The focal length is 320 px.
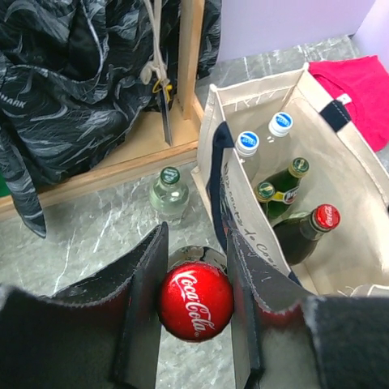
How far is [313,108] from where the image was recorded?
43.8cm

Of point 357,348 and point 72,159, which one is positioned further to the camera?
point 72,159

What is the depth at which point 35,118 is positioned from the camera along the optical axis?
337mm

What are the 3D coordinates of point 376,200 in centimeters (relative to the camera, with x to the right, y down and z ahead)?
(24.0, 0.8, 40.3)

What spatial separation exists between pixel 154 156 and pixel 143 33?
21.0cm

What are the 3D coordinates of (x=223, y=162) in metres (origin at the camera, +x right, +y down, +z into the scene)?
(0.040, -0.043, 0.428)

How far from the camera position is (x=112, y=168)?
576mm

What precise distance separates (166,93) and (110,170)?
0.563 feet

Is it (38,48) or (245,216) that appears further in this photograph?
(245,216)

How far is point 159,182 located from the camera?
46.4 centimetres

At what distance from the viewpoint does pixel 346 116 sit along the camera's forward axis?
40.7 centimetres

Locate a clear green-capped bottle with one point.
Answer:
[168,191]

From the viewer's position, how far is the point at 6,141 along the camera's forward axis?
349mm

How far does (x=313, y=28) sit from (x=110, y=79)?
57.9cm

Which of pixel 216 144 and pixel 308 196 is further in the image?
pixel 308 196

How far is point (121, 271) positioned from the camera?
9.0cm

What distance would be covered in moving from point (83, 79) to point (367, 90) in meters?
0.694

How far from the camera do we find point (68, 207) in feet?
1.946
